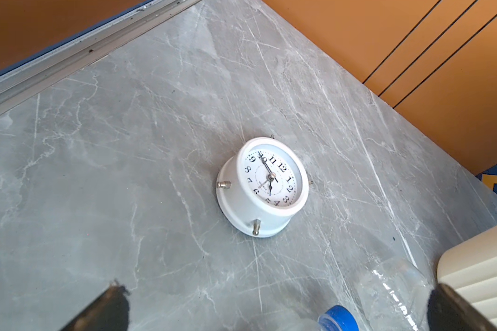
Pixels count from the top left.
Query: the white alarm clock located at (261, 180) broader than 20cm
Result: no
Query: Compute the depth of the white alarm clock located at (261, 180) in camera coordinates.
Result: Roughly 12.0in.
